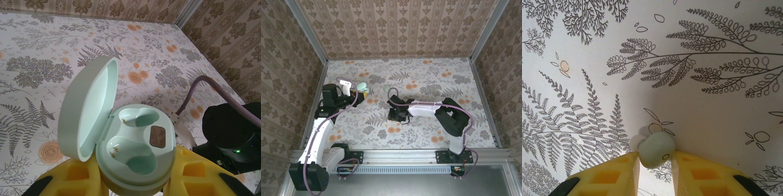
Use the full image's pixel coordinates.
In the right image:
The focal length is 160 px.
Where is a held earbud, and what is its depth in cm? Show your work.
Position in the image: (656, 148)
Opposite edges: (650, 135), (655, 168)
Apparent size = sqrt((655 - 650)^2 + (168 - 135)^2) = 33 px
Physical size ≈ 1.9 cm
Depth = focal length * physical size / apparent size = 160 * 1.9 / 33 = 9.2 cm
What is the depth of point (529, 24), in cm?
10.7
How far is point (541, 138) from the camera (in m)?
0.146
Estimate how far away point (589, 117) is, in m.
0.112
